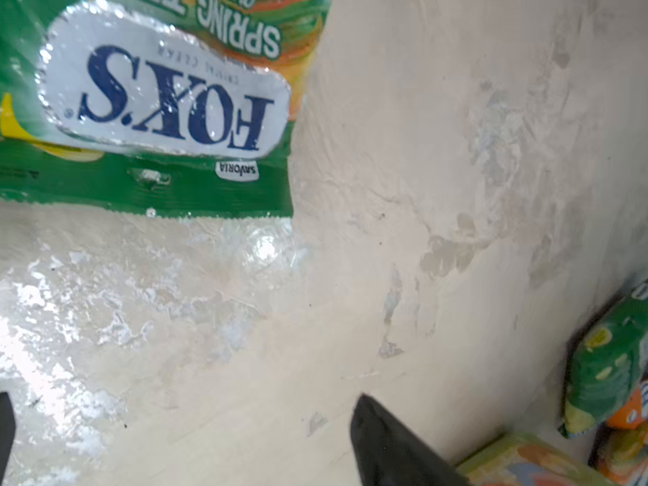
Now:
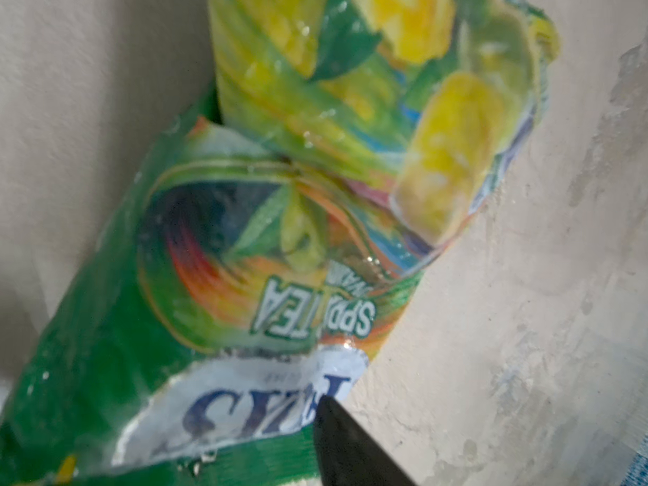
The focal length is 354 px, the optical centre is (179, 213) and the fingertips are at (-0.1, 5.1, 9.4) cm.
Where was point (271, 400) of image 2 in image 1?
[175, 80]
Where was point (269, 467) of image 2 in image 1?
[230, 203]
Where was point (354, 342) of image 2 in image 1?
[267, 65]
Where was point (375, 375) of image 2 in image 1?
[330, 140]
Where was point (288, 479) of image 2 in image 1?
[250, 214]
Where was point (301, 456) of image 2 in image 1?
[259, 201]
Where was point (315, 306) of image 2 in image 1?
out of view
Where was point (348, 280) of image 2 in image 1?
out of view
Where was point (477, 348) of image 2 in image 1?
[440, 111]
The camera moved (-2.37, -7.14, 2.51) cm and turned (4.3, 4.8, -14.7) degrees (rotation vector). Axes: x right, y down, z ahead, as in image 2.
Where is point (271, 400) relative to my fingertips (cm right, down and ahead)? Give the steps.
In image 1: (175, 80)
Lens distortion: small
With the camera's turn undone = (175, 80) rotated by (-4.3, -4.8, 14.7) degrees = (176, 109)
Shift in y = 109 − 400 = -291 px
Pixels from centre = 109 − 213 = -104 px
Depth = (focal length × move down − pixels from centre × move ahead) ÷ shift = (354 × (-7.14) − (-104) × 2.51) ÷ (-291) = (-2527.56 − (-261.04)) ÷ (-291) = -2266.52 ÷ (-291) = 7.8 cm
Right of the camera ≈ 2.0 cm
Down from the camera ≈ 3.9 cm
From the fingertips = (right, down, depth) − fingertips = (2.0, 3.9, 7.8) − (-0.1, 5.1, 9.4) = (2.1, -1.2, -1.6) cm
Between the fingers? no
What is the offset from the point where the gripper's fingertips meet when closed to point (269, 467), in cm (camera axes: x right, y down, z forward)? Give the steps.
In image 1: (230, 203)
Lens distortion: small
With the camera's turn undone = (230, 203) rotated by (-4.3, -4.8, 14.7) degrees = (198, 239)
Shift in y = 239 − 467 = -228 px
Pixels from centre = 239 − 213 = 26 px
Depth = (focal length × move down − pixels from centre × move ahead) ÷ shift = (354 × (-7.14) − 26 × 2.51) ÷ (-228) = (-2527.56 − 65.26) ÷ (-228) = -2592.82 ÷ (-228) = 11.4 cm
Right of the camera ≈ 2.9 cm
Down from the camera ≈ 7.7 cm
From the fingertips = (right, down, depth) − fingertips = (2.9, 7.7, 11.4) − (-0.1, 5.1, 9.4) = (3.0, 2.6, 2.0) cm
Between the fingers? no
